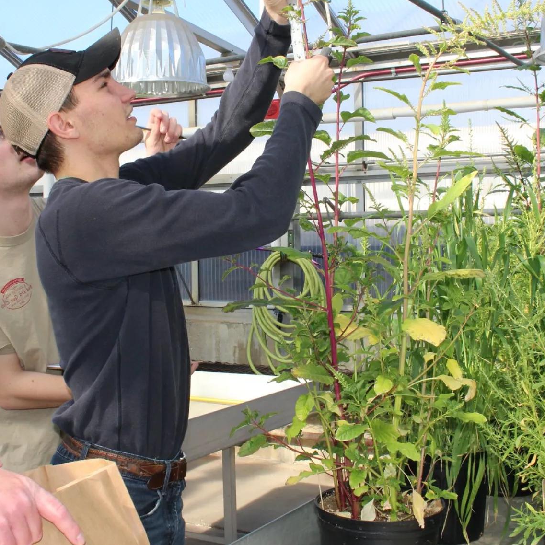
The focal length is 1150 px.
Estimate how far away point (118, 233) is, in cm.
177.7
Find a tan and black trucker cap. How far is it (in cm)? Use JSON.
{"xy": [49, 87], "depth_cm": 193.1}
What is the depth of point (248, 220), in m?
1.74
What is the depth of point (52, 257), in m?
1.84
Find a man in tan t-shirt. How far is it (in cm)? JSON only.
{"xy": [1, 283], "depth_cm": 229.0}
